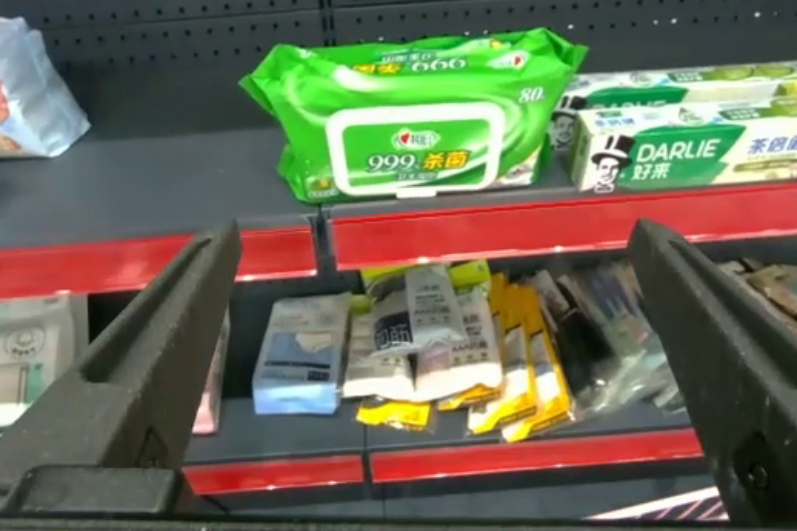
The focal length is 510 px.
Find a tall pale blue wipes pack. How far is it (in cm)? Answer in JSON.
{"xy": [297, 368], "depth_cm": 72.3}
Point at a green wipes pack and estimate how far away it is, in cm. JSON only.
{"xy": [414, 117], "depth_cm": 32.5}
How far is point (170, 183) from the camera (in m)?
0.432
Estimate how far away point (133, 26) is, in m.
0.579
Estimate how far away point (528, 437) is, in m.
0.660
